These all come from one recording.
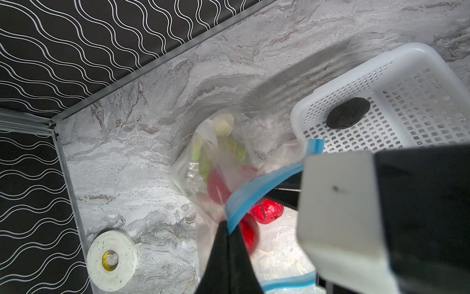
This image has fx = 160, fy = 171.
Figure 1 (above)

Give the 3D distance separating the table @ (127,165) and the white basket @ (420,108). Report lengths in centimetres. 64.1 cm
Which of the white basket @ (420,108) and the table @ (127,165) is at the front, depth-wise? The white basket
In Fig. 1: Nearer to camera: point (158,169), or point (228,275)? Point (228,275)
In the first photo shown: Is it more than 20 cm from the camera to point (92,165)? Yes
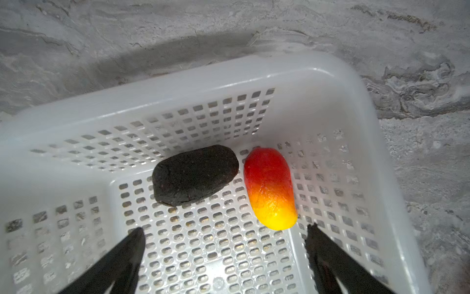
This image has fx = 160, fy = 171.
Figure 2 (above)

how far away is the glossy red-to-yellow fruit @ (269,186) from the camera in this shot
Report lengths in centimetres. 15.0 cm
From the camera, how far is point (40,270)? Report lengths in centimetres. 11.8 cm
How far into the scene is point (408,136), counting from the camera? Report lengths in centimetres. 21.7 cm
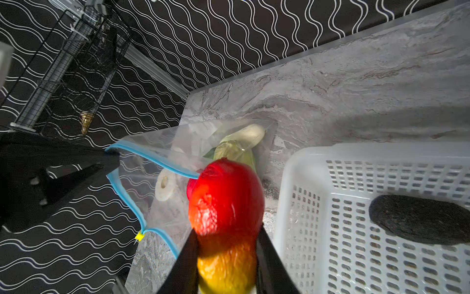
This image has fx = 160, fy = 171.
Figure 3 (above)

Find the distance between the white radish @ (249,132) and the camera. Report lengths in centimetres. 38.8 cm
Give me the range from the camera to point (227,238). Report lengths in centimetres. 7.4 cm
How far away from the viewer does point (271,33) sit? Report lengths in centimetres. 44.1 cm
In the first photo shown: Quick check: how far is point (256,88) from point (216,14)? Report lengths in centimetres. 22.2 cm
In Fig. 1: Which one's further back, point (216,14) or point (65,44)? Point (216,14)
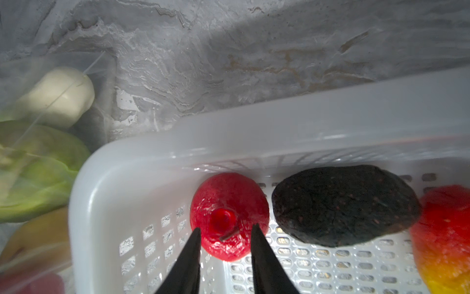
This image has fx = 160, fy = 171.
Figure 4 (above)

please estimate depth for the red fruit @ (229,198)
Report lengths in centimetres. 11.1 cm
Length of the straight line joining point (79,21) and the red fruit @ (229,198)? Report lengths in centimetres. 27.5 cm
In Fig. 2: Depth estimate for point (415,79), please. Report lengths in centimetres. 22.3 cm
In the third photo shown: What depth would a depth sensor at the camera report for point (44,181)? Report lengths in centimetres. 14.6 cm
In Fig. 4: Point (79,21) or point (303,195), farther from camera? Point (79,21)
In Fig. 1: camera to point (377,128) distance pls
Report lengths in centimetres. 35.9 cm
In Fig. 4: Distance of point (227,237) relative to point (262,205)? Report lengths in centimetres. 3.1 cm
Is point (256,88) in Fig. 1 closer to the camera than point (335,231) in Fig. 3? No
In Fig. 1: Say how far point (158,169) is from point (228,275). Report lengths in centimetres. 39.0 cm
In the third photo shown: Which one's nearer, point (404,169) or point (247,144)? Point (404,169)
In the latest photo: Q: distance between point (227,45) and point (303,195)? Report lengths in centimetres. 14.3 cm
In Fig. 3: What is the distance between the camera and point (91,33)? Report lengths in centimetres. 52.6 cm
